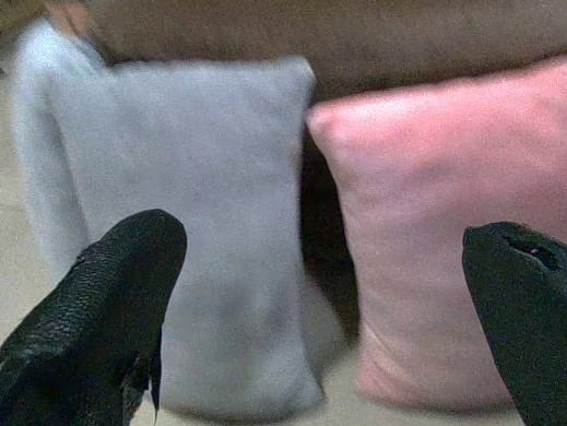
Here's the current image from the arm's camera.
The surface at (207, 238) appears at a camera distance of 397 mm.
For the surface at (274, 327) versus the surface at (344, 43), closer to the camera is the surface at (344, 43).
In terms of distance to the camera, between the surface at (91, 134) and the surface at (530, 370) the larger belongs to the surface at (91, 134).
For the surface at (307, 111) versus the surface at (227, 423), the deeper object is the surface at (227, 423).
